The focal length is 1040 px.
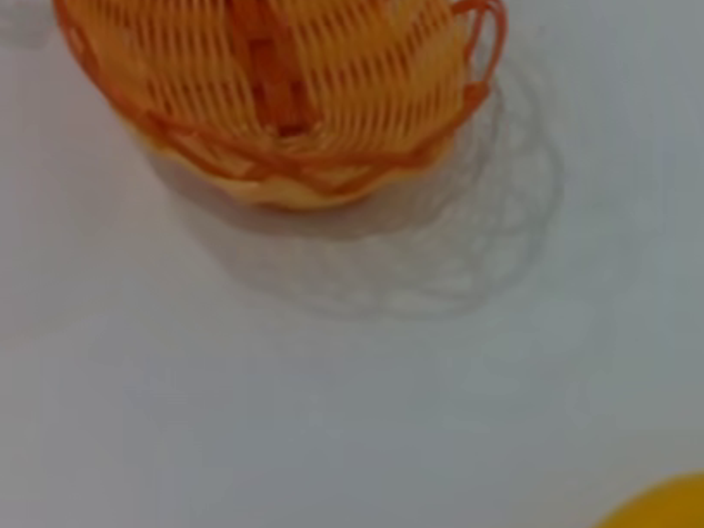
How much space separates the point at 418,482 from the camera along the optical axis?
25.5 centimetres

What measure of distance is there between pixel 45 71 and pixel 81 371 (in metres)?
0.114

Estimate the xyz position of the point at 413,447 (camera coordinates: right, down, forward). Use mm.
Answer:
(15, 45, 260)

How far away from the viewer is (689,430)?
26.6 centimetres

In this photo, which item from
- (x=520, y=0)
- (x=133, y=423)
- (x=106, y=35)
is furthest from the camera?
(x=520, y=0)

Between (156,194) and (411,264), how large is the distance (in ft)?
0.255

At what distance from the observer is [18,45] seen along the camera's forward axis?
341mm

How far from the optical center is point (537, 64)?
1.129 ft

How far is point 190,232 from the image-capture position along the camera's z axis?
0.973 ft

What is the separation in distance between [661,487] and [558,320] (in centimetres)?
5.4

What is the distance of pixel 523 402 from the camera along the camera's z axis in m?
0.268

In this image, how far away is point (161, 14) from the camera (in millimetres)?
336

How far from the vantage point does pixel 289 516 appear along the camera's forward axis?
9.76 inches

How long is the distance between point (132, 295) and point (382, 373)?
7.1 centimetres

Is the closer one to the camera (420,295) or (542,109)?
(420,295)

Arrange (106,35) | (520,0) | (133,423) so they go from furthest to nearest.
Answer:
(520,0) > (106,35) > (133,423)

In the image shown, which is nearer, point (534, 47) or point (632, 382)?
point (632, 382)

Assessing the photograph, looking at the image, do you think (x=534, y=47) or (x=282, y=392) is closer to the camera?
(x=282, y=392)

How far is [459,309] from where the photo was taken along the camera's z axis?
0.284m

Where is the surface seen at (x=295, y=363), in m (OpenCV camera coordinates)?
(-0.015, 0.026, 0.272)

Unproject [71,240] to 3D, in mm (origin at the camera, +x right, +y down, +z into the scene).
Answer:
(-79, -7, 294)

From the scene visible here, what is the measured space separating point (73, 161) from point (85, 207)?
0.019 meters
